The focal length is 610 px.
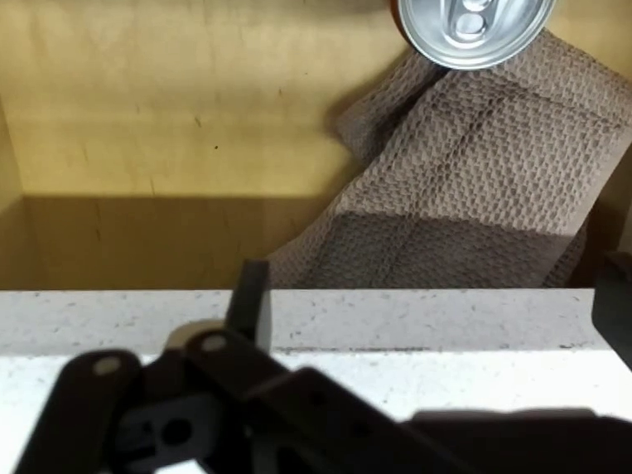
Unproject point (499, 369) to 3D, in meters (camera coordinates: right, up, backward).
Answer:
(0.066, -0.047, -0.219)

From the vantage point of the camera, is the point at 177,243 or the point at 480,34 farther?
the point at 177,243

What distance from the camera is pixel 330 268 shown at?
334 millimetres

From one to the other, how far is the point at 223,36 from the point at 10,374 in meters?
0.18

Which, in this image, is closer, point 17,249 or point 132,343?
point 132,343

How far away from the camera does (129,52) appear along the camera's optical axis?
0.31m

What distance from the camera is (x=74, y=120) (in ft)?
1.07

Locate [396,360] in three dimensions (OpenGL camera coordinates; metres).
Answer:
(0.028, -0.043, -0.215)

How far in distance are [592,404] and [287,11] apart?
0.728 feet

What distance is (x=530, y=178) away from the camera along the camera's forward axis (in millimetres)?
294

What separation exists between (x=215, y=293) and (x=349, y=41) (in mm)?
152

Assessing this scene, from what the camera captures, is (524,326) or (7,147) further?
(7,147)

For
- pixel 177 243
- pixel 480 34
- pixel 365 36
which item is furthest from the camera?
pixel 177 243

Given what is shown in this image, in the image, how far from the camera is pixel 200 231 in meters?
0.37

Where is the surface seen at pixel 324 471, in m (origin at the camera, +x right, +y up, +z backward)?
(0.001, -0.032, -0.083)

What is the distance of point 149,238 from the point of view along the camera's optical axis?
368 mm

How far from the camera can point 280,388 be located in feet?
0.32

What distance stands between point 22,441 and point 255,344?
152 millimetres

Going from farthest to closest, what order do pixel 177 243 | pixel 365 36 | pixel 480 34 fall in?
pixel 177 243 > pixel 365 36 > pixel 480 34

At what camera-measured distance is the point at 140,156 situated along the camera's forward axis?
0.34 metres

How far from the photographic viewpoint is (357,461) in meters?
0.08

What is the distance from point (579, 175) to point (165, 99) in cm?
21.3
